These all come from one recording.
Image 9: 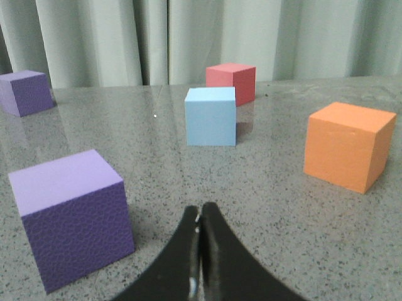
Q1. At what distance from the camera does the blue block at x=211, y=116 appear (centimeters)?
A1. The distance between the lens and the blue block at x=211, y=116 is 37.4 centimetres.

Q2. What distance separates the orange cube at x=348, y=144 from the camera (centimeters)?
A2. By my estimate, the orange cube at x=348, y=144 is 27.6 centimetres from the camera.

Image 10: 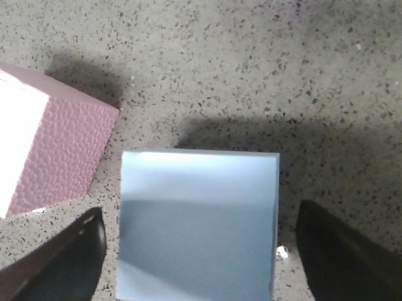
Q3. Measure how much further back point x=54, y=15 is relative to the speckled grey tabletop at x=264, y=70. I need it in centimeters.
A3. How much farther point x=54, y=15 is than the speckled grey tabletop at x=264, y=70 from the camera: 3.5 centimetres.

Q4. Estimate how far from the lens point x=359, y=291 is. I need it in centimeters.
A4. Point x=359, y=291 has a depth from the camera of 7.6 centimetres.

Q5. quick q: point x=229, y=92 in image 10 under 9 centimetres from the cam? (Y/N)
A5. N.

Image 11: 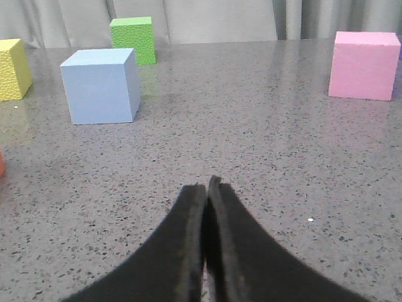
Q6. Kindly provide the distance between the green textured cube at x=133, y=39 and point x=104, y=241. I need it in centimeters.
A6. A string stretched from the green textured cube at x=133, y=39 to point x=104, y=241 would measure 38.0 centimetres.

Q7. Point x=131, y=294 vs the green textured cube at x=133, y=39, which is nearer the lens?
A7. Checking point x=131, y=294 against the green textured cube at x=133, y=39, the one with less depth is point x=131, y=294.

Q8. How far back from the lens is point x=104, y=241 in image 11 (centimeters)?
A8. The camera sees point x=104, y=241 in image 11 at a depth of 22.5 centimetres.

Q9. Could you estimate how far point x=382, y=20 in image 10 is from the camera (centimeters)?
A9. Looking through the camera, point x=382, y=20 in image 10 is about 15.4 centimetres away.

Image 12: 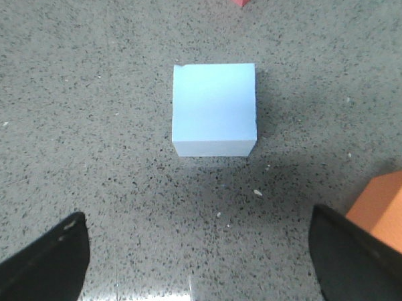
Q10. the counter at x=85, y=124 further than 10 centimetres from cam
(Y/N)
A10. Y.

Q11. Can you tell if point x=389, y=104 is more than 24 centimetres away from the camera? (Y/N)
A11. Y.

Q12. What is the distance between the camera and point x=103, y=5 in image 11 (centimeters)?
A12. The depth of point x=103, y=5 in image 11 is 64.2 centimetres.

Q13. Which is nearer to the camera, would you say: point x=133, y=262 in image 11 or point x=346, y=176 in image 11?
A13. Point x=133, y=262 in image 11 and point x=346, y=176 in image 11 differ in depth, and the closer of them is point x=133, y=262 in image 11.

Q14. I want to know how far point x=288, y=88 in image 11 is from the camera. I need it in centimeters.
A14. Point x=288, y=88 in image 11 appears at a camera distance of 43.6 centimetres.

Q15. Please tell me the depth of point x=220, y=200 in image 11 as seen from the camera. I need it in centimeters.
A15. The camera sees point x=220, y=200 in image 11 at a depth of 10.7 centimetres.

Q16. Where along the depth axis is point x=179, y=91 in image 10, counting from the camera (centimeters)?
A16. Seen from the camera, point x=179, y=91 in image 10 lies at a depth of 18.1 centimetres.

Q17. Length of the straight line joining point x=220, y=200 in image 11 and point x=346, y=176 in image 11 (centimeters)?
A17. The direct distance between point x=220, y=200 in image 11 and point x=346, y=176 in image 11 works out to 19.1 centimetres.

